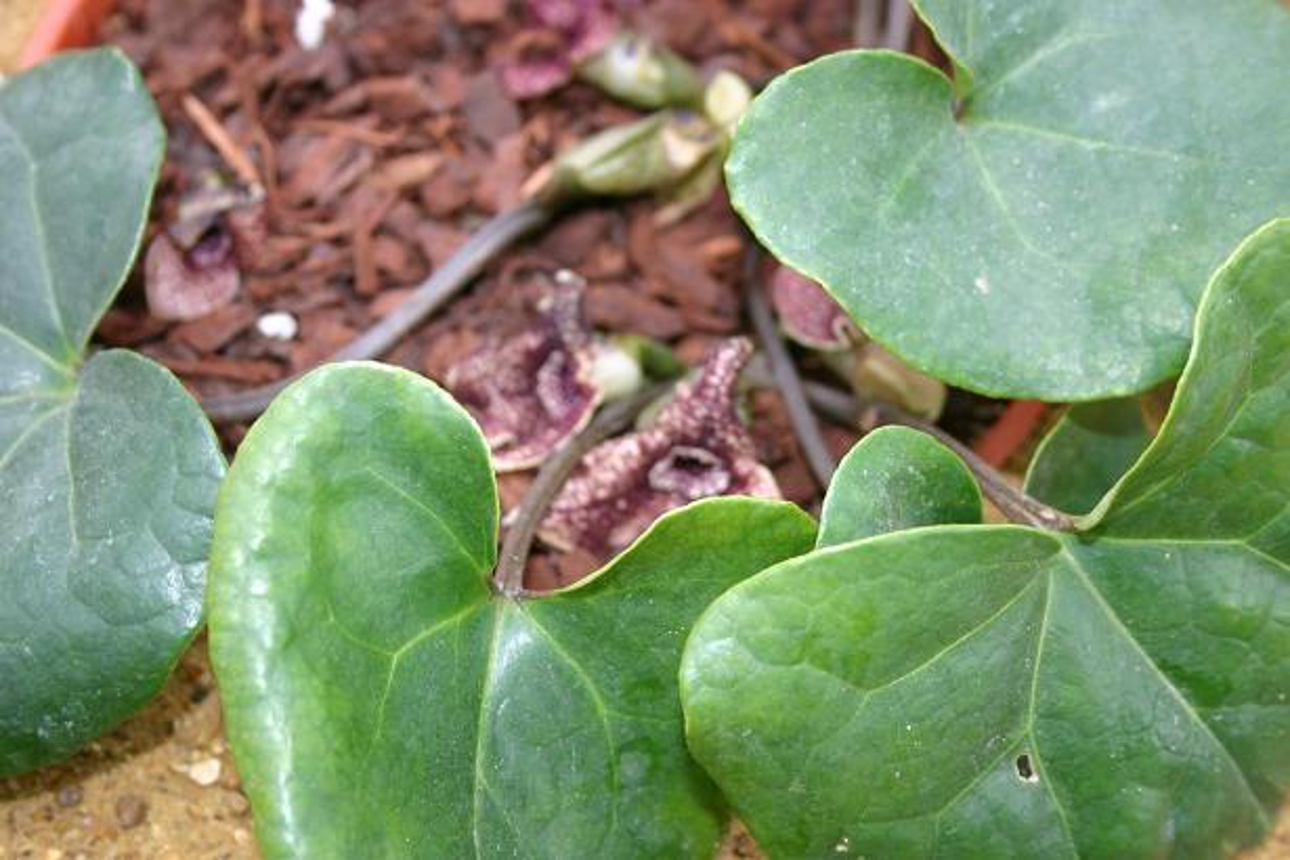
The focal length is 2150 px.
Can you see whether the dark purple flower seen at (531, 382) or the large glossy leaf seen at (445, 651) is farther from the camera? dark purple flower
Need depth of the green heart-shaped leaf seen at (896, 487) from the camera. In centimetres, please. 33.5
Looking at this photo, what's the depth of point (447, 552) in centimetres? 33.2
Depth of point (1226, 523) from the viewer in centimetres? 33.8
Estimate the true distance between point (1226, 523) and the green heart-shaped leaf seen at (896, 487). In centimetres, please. 5.3
